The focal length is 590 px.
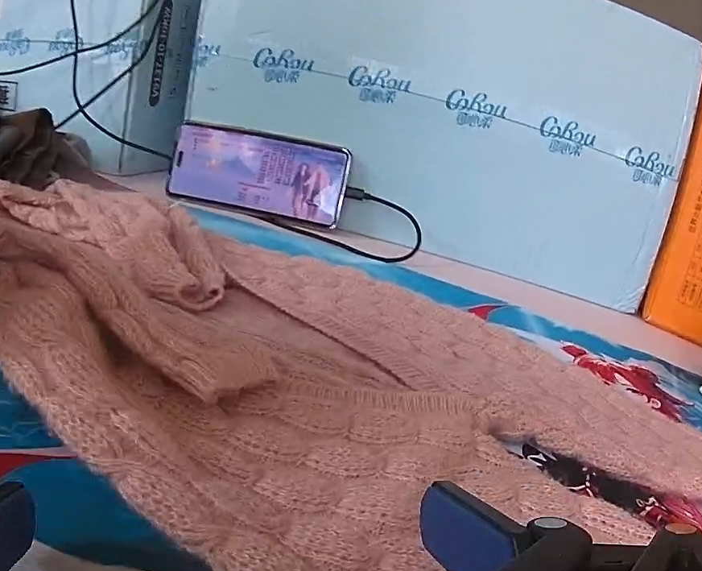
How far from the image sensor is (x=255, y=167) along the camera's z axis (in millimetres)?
525

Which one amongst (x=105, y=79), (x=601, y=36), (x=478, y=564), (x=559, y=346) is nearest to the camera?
(x=478, y=564)

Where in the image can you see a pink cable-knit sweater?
(245,371)

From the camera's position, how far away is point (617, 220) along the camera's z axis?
0.521 meters

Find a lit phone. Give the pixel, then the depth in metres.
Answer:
[265,174], 0.525 metres

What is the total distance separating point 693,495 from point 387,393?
0.516ft

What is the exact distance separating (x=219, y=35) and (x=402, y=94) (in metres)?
0.172

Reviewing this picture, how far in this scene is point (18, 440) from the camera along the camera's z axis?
0.555ft

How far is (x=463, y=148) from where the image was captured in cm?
51.6

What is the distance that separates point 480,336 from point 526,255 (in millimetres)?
237

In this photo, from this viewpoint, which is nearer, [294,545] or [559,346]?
[294,545]

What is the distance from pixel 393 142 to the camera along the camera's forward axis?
520mm

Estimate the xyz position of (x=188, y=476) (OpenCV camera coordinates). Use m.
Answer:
(-0.046, 0.055, 0.162)

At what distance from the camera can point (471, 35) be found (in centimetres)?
48.8

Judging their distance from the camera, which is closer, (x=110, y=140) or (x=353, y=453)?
(x=353, y=453)

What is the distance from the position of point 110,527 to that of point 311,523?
0.190ft

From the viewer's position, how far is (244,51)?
50.9cm

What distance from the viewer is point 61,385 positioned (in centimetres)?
16.2

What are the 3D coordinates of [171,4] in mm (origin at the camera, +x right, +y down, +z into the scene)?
(-168, -291, 548)
